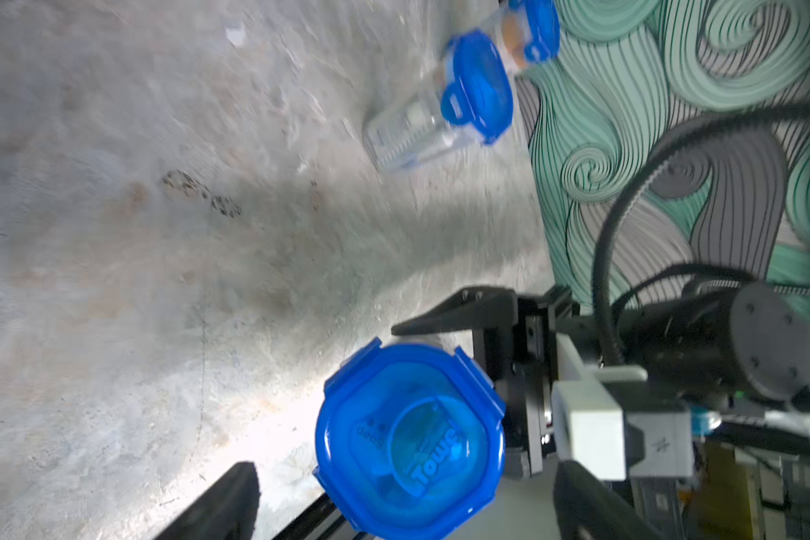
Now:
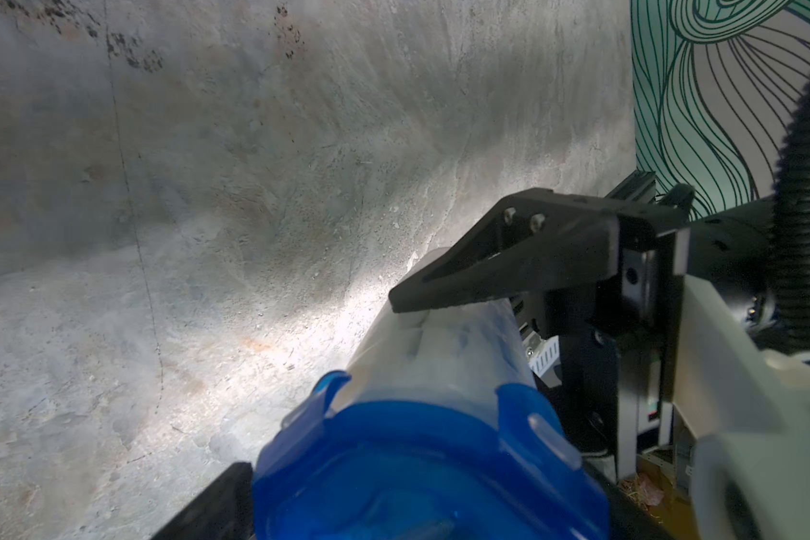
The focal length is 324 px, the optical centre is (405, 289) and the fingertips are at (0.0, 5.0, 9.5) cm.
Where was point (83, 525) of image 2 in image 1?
out of view
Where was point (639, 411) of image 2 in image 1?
[540, 420]
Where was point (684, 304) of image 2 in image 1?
[557, 349]
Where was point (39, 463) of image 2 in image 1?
[97, 498]
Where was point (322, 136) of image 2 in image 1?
[332, 256]
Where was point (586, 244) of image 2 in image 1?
[501, 303]
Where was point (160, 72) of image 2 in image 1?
[238, 217]
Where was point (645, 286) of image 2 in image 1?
[538, 338]
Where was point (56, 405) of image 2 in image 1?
[122, 446]
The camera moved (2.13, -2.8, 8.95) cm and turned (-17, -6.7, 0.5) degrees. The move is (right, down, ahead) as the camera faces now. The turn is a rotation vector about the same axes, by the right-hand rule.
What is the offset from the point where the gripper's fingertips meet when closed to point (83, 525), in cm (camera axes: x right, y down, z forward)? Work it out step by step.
Same point in image 1: out of view, so can't triangulate
Estimated depth: about 18.5 cm
Right of the camera: about -18.5 cm
Down from the camera: about 12.6 cm
From the fingertips = (right, down, depth) - fingertips = (-18.5, 12.6, 18.5) - (0.0, 5.0, 9.5) = (-18.5, 7.6, 9.0) cm
Between the fingers? no
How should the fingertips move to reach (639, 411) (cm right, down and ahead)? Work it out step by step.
Same point in image 1: (540, 420)
Lens distortion: small, but non-square pixels can throw off triangulation
Estimated depth: about 13.7 cm
Right of the camera: about 10.0 cm
Down from the camera: about 4.8 cm
From the fingertips = (right, down, depth) - fingertips = (10.0, 4.8, 13.7) - (0.0, 5.0, 9.5) = (10.0, -0.2, 4.2) cm
Between the fingers? no
